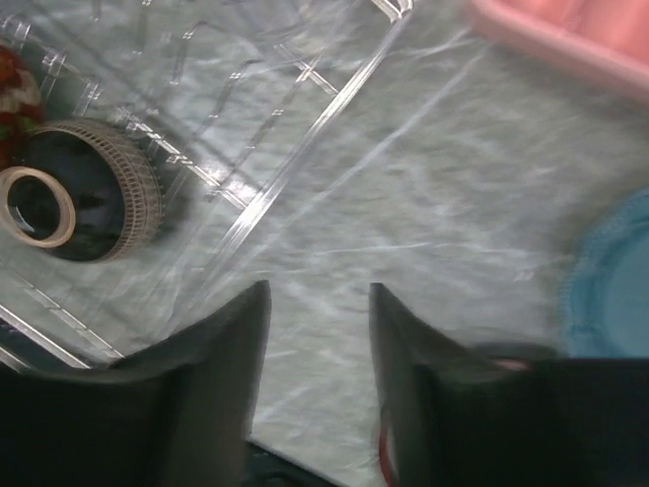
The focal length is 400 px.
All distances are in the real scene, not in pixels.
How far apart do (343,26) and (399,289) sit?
0.21 meters

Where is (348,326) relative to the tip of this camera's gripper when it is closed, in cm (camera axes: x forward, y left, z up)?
(20.6, -2.0, -5.7)

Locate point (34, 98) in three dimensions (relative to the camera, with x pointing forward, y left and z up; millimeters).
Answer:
(286, 216, 103)

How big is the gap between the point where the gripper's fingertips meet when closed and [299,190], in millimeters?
187

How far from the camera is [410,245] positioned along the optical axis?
0.33 meters

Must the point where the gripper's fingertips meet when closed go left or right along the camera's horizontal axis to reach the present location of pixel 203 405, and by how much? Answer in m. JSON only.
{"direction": "left", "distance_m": 0.020}

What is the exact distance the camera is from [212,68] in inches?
12.05

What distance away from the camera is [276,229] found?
1.107 feet

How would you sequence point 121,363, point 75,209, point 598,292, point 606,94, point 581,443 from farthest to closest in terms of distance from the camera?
point 598,292 → point 606,94 → point 75,209 → point 121,363 → point 581,443

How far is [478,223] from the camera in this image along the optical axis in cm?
31.6

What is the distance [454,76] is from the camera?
288mm

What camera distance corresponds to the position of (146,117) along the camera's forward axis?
323 mm

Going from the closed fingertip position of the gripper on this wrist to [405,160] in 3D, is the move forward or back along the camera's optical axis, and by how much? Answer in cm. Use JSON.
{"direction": "forward", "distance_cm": 16.0}

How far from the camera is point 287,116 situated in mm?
310

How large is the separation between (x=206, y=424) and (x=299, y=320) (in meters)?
0.28

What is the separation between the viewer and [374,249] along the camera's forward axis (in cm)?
33.2

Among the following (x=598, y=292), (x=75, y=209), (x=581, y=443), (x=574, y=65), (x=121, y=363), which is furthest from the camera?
(x=598, y=292)

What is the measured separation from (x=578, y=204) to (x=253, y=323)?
0.28 metres

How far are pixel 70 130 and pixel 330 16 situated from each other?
0.650 feet

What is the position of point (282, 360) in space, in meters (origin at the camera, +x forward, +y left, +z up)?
(0.374, 0.047, -0.112)

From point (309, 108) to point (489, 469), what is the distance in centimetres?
29.2

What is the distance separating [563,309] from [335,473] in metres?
0.27

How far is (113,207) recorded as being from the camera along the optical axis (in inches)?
10.77

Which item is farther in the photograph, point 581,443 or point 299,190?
point 299,190

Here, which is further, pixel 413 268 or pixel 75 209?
pixel 413 268

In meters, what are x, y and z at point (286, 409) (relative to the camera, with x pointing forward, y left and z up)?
(0.389, 0.045, -0.164)

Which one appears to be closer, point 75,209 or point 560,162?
point 75,209
